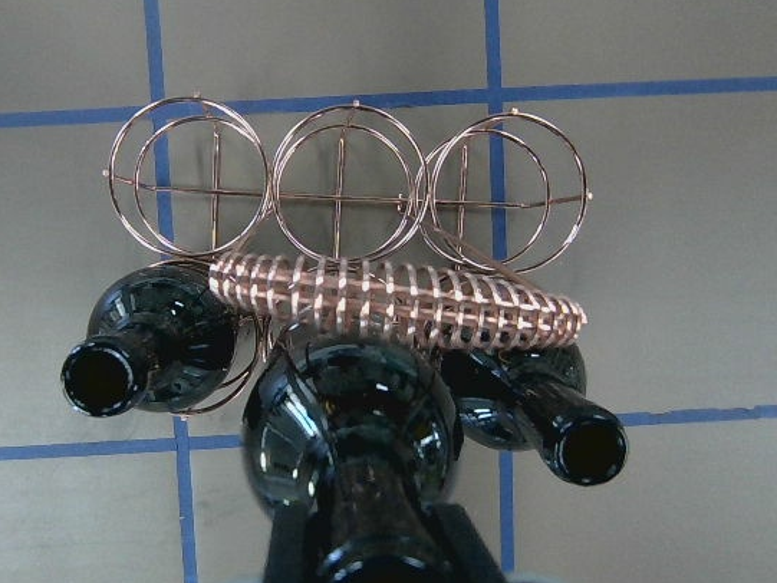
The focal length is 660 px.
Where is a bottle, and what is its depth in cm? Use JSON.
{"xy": [155, 352], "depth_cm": 25.0}
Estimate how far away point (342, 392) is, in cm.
19.0
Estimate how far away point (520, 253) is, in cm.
47.3
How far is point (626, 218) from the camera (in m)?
0.476
